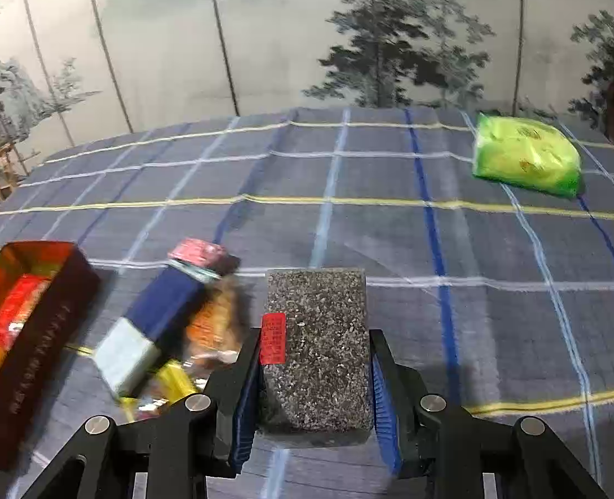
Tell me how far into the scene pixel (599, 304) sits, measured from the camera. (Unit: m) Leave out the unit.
0.209

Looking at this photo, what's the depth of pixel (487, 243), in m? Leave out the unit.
0.282

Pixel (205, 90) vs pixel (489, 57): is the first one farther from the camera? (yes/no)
Yes.

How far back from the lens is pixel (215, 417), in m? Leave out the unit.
0.076

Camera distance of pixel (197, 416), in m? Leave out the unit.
0.072

